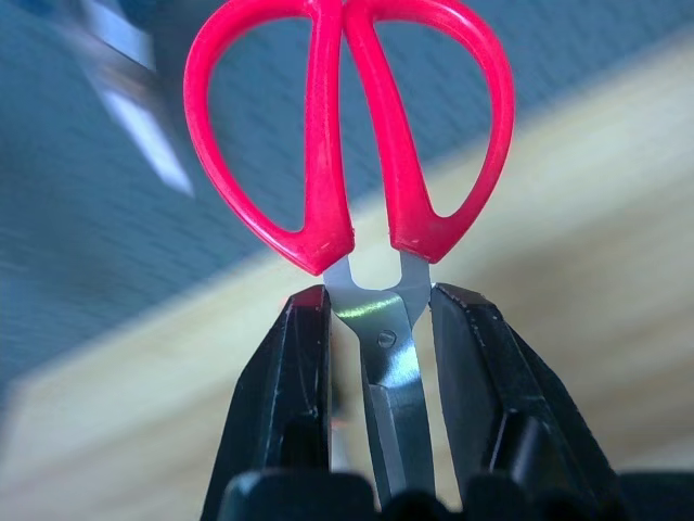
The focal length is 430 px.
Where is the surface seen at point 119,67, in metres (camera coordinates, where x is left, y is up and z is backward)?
(0.113, 0.097, -0.211)

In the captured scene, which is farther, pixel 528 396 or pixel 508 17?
pixel 508 17

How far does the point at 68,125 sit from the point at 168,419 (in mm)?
213

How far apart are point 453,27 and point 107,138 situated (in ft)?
0.778

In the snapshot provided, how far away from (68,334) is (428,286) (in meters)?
0.404

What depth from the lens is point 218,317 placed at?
1.173 ft

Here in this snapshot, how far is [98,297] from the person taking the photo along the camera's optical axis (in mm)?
365

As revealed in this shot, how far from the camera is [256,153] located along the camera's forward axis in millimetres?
297

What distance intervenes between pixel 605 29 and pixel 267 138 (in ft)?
0.788

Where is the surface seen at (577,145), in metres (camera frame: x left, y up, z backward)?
(-0.161, 0.082, -0.298)

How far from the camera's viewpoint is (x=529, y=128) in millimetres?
325

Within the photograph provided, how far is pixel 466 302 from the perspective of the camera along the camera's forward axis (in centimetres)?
8.9

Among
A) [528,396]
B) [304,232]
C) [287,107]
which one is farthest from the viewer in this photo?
[287,107]

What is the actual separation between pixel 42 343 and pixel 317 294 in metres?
0.410

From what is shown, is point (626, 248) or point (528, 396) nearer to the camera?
point (528, 396)

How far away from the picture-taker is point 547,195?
28.5 cm

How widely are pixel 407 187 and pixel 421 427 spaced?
0.179 ft

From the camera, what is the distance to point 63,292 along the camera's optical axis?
354 millimetres

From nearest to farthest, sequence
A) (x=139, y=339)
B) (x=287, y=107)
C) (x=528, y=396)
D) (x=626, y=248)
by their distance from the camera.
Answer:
(x=528, y=396) → (x=626, y=248) → (x=287, y=107) → (x=139, y=339)

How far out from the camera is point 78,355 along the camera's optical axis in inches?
16.19

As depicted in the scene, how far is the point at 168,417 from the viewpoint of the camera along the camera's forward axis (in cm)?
31.9

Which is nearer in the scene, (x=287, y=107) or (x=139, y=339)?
(x=287, y=107)

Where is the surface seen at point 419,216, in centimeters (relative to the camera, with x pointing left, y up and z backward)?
(-1.6, 1.0, -9.7)
